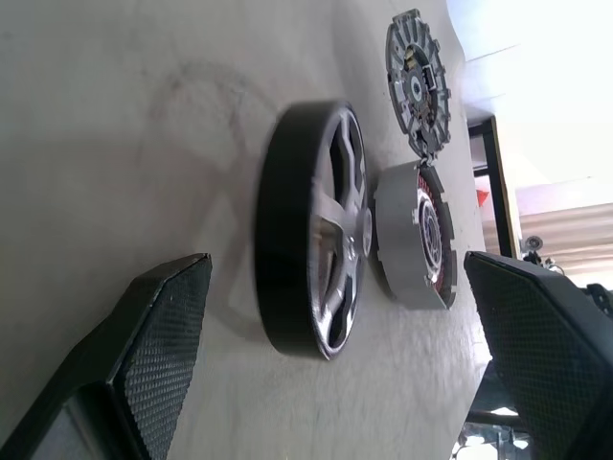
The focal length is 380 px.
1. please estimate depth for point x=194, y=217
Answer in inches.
Its depth is about 4in.
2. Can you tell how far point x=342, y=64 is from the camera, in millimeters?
It's 209mm away.
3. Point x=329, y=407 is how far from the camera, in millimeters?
Estimated at 154mm.
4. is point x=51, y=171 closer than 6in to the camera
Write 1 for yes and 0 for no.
1
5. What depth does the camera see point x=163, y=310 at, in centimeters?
Close to 7cm.
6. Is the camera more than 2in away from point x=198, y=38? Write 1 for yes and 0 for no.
1
